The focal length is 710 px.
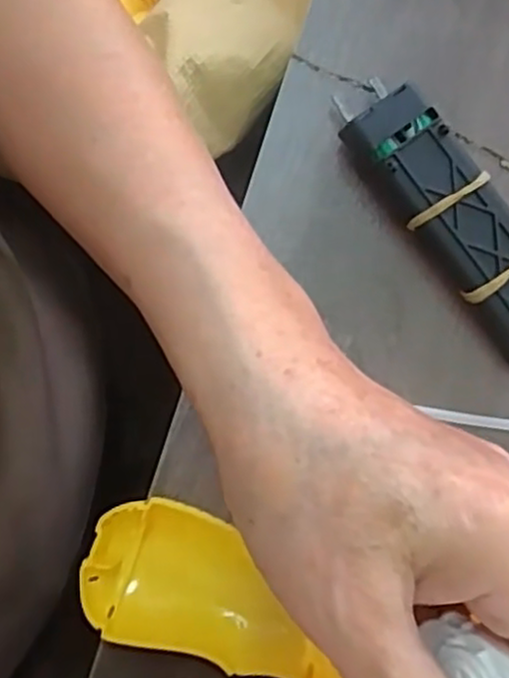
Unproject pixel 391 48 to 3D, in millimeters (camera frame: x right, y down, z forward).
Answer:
(56, -119, 271)

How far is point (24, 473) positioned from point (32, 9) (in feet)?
0.601

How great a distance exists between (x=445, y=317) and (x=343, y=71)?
0.341ft

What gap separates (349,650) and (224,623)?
3.32 inches

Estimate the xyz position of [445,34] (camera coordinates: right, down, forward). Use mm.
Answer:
(79, -125, 271)

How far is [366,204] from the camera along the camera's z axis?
10.73 inches

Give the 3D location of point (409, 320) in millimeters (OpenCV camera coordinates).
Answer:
(58, -9, 271)

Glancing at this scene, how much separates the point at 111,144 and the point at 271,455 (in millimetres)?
98

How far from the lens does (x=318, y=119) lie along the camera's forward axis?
0.270 meters

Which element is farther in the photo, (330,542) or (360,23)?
(360,23)

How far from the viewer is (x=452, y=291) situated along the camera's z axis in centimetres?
27.2

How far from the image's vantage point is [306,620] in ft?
0.582

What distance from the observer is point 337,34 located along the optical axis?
272mm

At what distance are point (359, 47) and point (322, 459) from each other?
0.178 meters

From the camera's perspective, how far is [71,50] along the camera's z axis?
8.08 inches

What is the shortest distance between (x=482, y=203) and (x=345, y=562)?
13.9 centimetres

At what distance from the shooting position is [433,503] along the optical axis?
0.172 m

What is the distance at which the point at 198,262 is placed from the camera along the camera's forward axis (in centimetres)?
18.8

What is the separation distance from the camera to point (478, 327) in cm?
27.1
